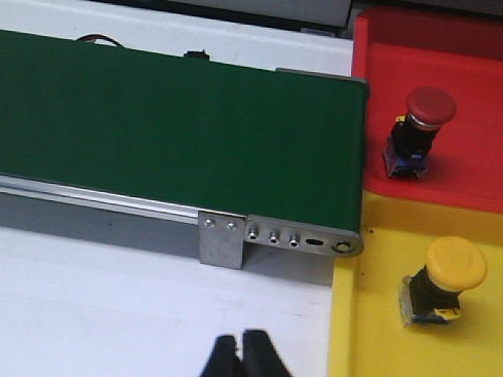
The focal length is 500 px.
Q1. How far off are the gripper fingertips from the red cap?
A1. Estimated at 339 mm.

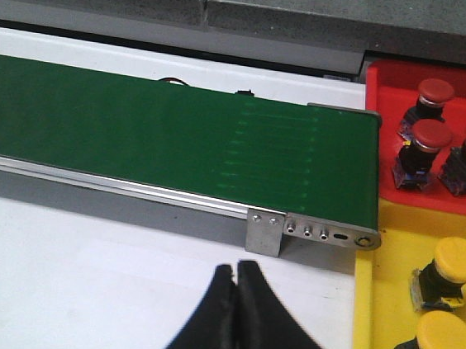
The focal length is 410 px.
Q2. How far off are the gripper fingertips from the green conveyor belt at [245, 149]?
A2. Estimated at 287 mm.

